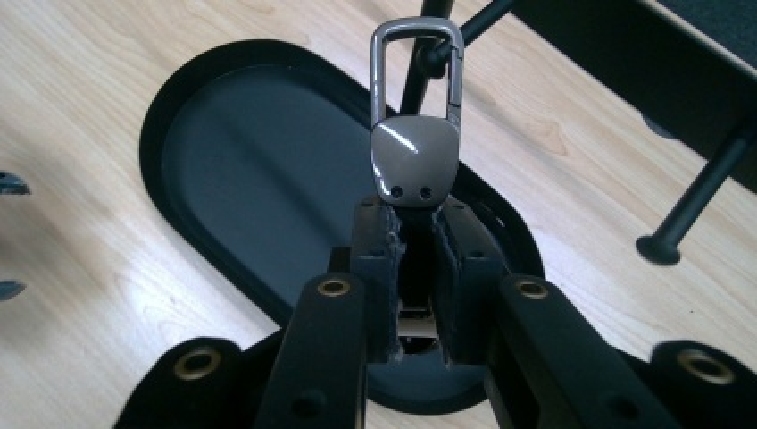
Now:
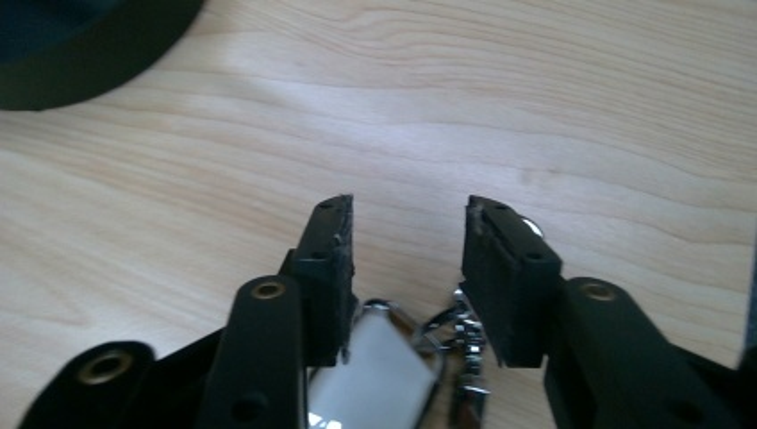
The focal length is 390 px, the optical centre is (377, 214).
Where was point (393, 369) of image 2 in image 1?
out of view
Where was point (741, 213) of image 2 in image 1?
out of view
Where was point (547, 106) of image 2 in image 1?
out of view
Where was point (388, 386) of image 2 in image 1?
out of view
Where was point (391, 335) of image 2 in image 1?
out of view
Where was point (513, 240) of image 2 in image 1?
on the gripper
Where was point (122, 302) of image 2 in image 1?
out of view
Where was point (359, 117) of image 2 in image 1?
out of view
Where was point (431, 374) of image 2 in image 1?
out of view
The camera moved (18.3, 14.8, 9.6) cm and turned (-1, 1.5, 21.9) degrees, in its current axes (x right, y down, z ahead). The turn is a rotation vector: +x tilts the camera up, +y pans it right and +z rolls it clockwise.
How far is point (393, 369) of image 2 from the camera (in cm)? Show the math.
Match in image 1: out of view, so can't triangulate
Depth by eye: about 12.5 cm
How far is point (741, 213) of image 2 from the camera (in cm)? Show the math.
Match in image 1: out of view, so can't triangulate
Depth by eye: about 14.7 cm
